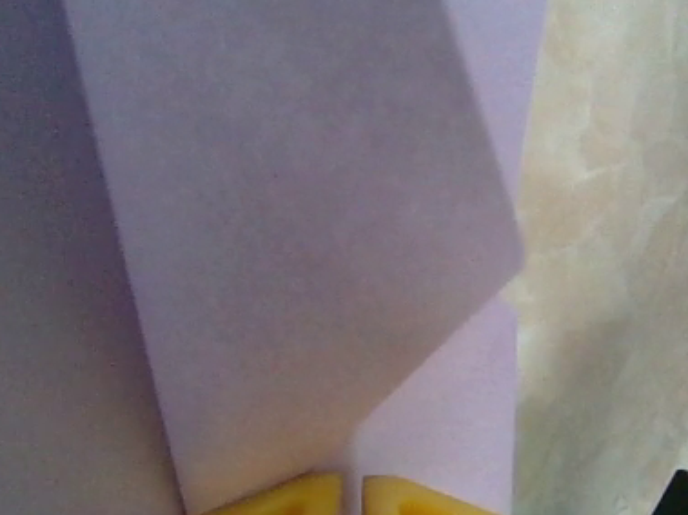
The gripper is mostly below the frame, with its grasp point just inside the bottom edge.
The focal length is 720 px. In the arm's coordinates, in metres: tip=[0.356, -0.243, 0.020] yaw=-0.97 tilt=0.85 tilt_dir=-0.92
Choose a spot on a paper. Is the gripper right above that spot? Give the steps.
Paper: at (314, 216)
Where the gripper would land: (329, 495)
Gap right in the image: about -0.002 m
Gap up in the image: about 0.040 m
Image right, in the arm's axes = (cos(yaw), sin(yaw)) = (cos(-0.97), sin(-0.97)) = (0.565, -0.825)
Image up, in the arm's axes = (-sin(yaw), cos(yaw)) = (0.825, 0.565)
Move = gap right * image right + gap up * image up = -0.002 * (0.565, -0.825) + 0.040 * (0.825, 0.565) = (0.032, 0.024) m
Target = tip + move = (0.356, -0.243) + (0.032, 0.024) = (0.388, -0.219) m
Length of the move = sqrt(0.032^2 + 0.024^2) = 0.040 m
Lined up (within 0.02 m)? 0.040 >= 0.02, so no
